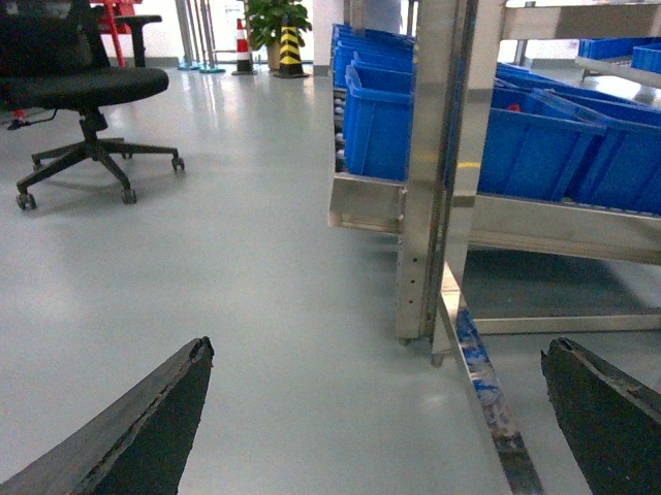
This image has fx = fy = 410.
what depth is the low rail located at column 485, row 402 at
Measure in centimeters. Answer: 52.8 cm
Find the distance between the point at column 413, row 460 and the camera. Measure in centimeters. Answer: 67.8 cm
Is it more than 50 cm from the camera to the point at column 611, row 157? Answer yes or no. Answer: yes
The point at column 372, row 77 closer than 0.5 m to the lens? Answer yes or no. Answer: no
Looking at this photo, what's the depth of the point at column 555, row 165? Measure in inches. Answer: 31.5 in
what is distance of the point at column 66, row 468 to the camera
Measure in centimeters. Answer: 6.3 cm
